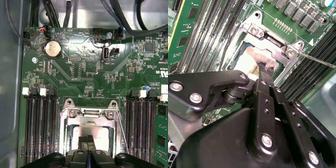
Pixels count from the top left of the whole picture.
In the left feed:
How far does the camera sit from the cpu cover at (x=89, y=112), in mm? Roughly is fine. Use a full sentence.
From where the picture was taken, the cpu cover at (x=89, y=112) is about 169 mm away.
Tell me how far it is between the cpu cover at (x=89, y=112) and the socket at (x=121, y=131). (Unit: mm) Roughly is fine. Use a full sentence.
A string stretched from the cpu cover at (x=89, y=112) to the socket at (x=121, y=131) would measure 46 mm.
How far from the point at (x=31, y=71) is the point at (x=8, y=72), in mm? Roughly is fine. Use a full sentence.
The real-world distance between the point at (x=8, y=72) and the point at (x=31, y=71) is approximately 32 mm.
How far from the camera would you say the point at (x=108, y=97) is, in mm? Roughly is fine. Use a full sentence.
The depth of the point at (x=108, y=97) is 176 mm.
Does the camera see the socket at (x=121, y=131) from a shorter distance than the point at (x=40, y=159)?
no
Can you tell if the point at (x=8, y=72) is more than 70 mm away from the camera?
yes
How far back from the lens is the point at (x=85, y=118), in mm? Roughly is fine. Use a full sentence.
Along the camera's viewing axis, the point at (x=85, y=118) is 167 mm out.
